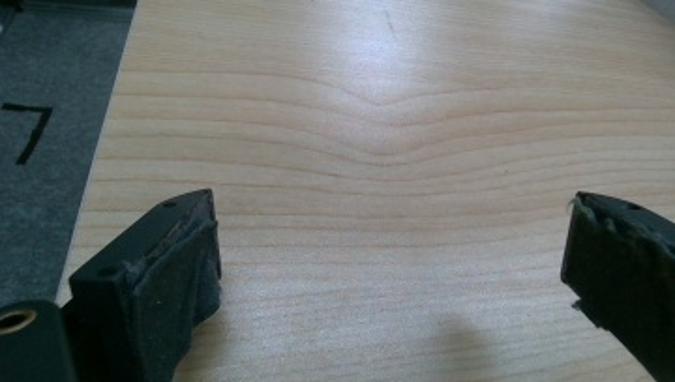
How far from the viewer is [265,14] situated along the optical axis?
0.176 meters

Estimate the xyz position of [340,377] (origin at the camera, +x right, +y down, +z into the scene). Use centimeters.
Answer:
(0.1, 4.6, 9.8)

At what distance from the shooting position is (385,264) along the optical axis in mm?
117

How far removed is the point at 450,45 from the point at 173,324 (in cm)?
16.6

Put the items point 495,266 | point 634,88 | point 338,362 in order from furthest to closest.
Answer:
1. point 634,88
2. point 495,266
3. point 338,362

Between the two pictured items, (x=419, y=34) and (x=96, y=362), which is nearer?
(x=96, y=362)

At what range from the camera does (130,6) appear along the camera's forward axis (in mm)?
1239

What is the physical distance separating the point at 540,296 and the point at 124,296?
0.111 meters

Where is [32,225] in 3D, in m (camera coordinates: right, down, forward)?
(-0.595, 0.068, 0.808)

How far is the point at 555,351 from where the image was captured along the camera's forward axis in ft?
0.360

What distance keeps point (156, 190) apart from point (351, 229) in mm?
58

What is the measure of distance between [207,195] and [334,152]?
0.196 ft

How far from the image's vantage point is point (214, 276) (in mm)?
87

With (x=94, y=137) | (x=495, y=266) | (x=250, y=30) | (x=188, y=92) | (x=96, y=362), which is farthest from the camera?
(x=94, y=137)

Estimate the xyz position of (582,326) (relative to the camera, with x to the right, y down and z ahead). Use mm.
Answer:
(72, 40, 115)

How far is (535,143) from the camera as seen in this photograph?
0.158 metres

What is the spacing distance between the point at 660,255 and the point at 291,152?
101 mm

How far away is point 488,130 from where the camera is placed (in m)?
0.157

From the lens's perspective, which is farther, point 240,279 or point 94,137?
point 94,137

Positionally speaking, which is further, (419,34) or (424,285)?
(419,34)

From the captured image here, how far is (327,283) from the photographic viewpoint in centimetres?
11.1

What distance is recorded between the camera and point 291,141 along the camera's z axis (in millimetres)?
138

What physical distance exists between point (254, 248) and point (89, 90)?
3.670ft
